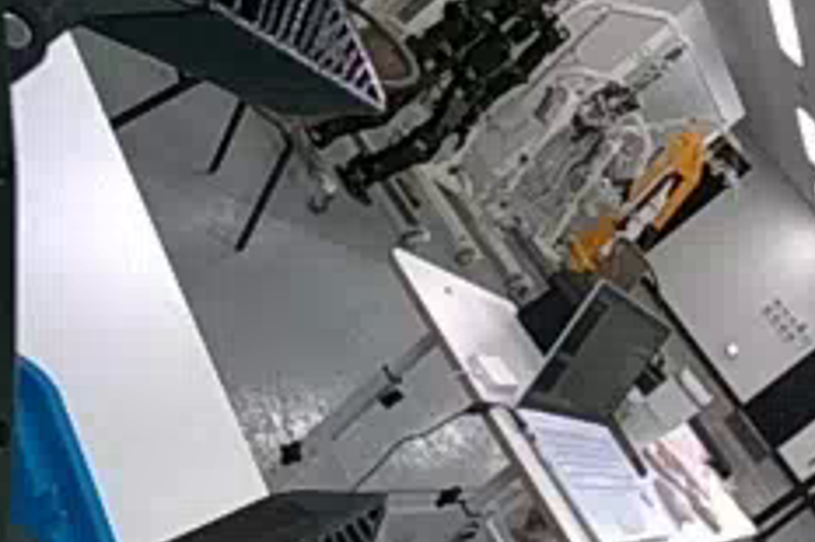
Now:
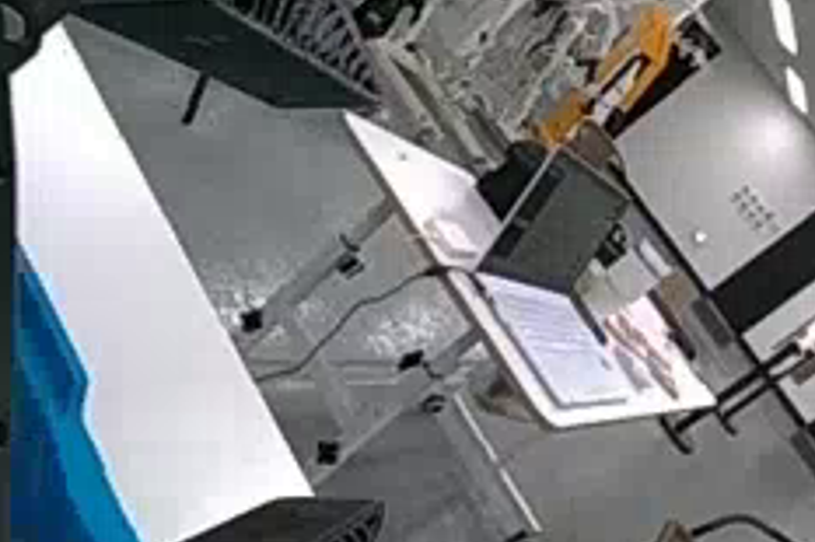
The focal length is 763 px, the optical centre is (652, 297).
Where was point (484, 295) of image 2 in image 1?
[525, 432]
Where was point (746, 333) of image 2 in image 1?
[782, 447]
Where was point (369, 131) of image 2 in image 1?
[416, 266]
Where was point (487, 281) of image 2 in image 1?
[529, 417]
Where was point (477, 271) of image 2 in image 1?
[518, 406]
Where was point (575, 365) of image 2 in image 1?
[615, 503]
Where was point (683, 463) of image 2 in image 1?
out of view
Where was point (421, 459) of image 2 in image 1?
out of view
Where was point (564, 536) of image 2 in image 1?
out of view
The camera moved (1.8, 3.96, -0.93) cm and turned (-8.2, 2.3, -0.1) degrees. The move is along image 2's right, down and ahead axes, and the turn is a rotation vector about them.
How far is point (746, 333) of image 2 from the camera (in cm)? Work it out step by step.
In image 1: (782, 447)
Lens distortion: small
With the camera's turn undone = (782, 447) rotated by (8.2, -2.3, 0.1) degrees = (748, 336)
Parallax in y = 336 - 333 = 3 px, too small to triangulate
Estimated depth ≈ 883.9 cm
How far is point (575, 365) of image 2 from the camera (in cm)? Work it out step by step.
In image 1: (615, 503)
Lens distortion: small
With the camera's turn undone = (615, 503) rotated by (8.2, -2.3, 0.1) degrees = (585, 390)
Parallax in y = 390 - 365 = 25 px
Pixels from centre = 390 - 297 = 93 px
Depth = (focal length × move down - pixels from centre × move ahead) / parallax = (763 × 3.96 - 93 × (-0.93)) / 25 = (3021.48 - (-86.49)) / 25 = 3107.97 / 25 = 124.3 cm
